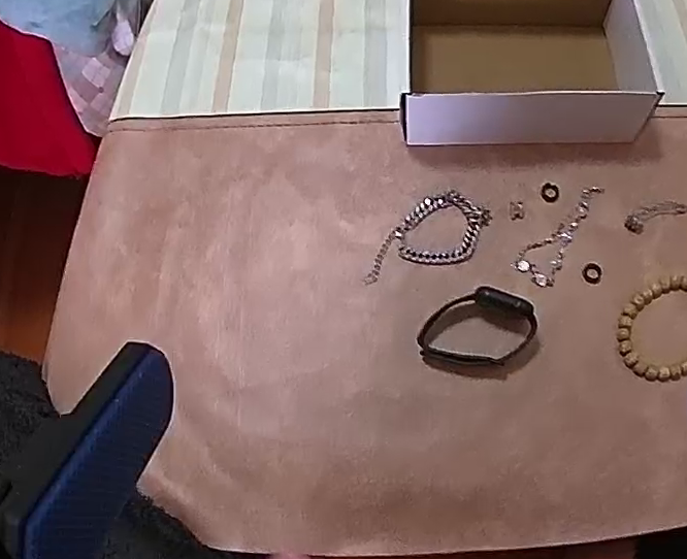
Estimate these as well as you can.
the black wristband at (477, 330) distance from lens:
414mm
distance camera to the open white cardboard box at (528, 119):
414mm
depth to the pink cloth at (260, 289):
438mm
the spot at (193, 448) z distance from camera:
408mm
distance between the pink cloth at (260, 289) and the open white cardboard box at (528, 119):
220mm
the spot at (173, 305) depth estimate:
440mm
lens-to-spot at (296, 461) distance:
400mm
